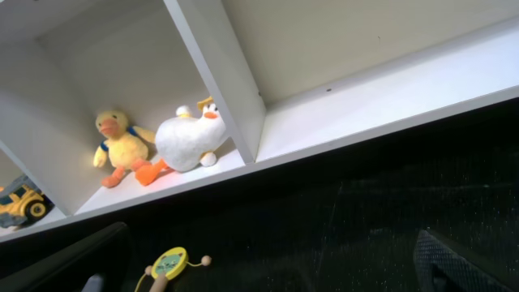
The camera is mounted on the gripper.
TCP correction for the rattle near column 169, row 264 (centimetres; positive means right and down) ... [-11.9, 21.7]
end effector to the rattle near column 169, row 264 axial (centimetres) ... 15.8
